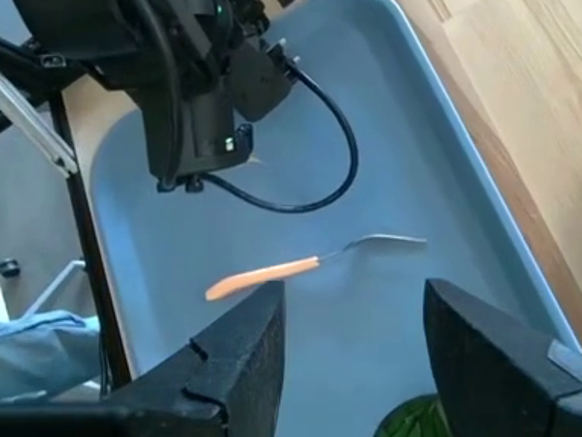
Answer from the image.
Is it more than 7 inches from the camera to the point at (405, 367)? Yes or no?
Yes.
Find the distance between the point at (164, 214) and the camera. Tell me briefly.
Around 19.8 inches.
Range to the point at (355, 41)? Tell me briefly.
Its depth is about 17.5 inches.
How far is the point at (390, 396) located from the point at (405, 367)? Tell me briefly.
About 1.0 inches apart.
Which is nearest the camera out of the point at (397, 354) and the point at (23, 108)? Tell me briefly.
Should be the point at (397, 354).
